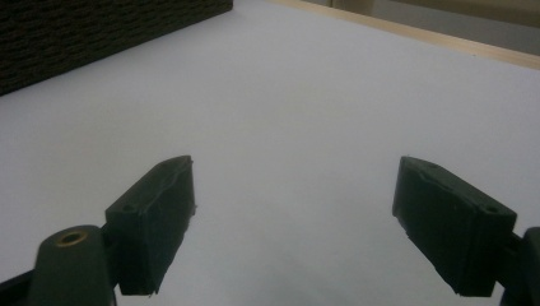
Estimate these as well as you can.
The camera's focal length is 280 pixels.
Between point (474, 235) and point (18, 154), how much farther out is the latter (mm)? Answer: ~177 mm.
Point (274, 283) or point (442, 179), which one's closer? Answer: Point (442, 179).
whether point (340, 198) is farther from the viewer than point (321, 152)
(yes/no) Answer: No.
